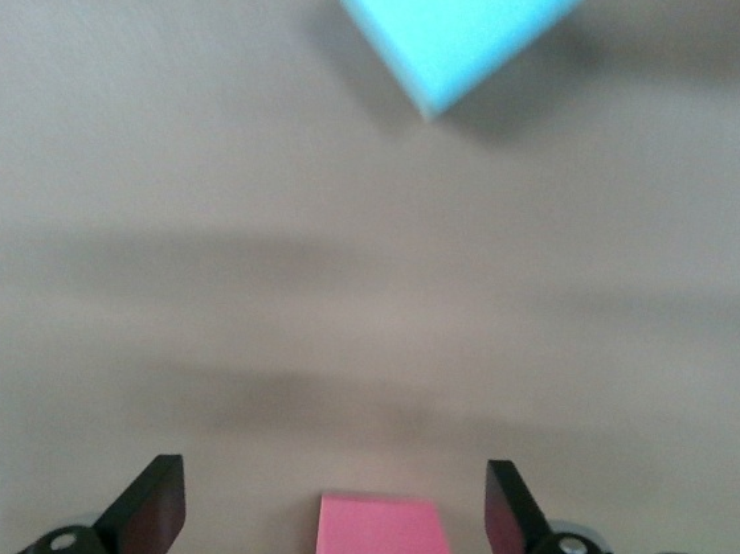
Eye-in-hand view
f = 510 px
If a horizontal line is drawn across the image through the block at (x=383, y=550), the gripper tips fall above it.
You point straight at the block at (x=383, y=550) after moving 1.7 centimeters to the right and 6.2 centimeters down.
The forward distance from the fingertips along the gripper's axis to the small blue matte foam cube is 0.5 centimeters.
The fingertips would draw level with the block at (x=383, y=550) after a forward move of 6.3 centimeters.
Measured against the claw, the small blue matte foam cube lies right.
